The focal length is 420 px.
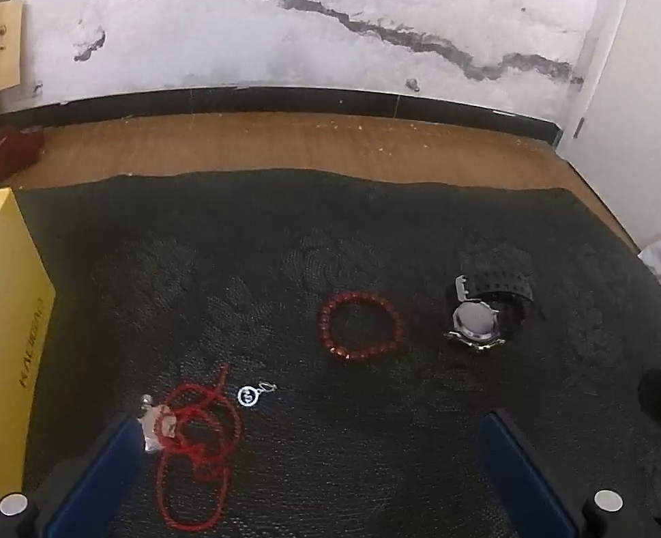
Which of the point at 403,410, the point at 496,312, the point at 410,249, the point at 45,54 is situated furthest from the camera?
the point at 45,54

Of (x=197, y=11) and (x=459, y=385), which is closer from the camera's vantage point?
(x=459, y=385)

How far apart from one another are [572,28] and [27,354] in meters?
2.001

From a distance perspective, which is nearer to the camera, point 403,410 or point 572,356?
point 403,410

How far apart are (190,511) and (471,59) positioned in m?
1.716

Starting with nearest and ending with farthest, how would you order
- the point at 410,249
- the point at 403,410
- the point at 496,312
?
the point at 403,410, the point at 496,312, the point at 410,249

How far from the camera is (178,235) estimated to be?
35.7 cm

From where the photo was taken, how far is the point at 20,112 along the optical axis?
124.3 cm

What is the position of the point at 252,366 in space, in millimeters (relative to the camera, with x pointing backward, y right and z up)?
(-277, -54, -67)

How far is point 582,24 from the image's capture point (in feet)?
4.360

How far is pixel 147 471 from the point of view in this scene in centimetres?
21.3

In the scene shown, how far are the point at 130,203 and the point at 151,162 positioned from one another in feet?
3.130

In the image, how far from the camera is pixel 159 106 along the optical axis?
1404 mm

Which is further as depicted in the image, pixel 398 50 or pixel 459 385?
pixel 398 50

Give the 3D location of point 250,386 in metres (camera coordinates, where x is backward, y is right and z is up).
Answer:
(-0.267, -0.053, -0.078)

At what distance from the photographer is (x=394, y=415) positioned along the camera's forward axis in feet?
0.871

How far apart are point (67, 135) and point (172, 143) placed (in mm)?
461

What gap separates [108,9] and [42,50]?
0.303 m

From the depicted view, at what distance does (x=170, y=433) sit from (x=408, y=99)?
1.587 meters

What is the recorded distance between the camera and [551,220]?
1.538 feet

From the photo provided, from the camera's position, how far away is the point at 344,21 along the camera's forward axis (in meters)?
1.307

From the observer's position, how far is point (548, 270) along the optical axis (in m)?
0.398

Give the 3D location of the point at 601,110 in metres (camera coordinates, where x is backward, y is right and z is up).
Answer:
(-1.387, 1.138, 0.678)
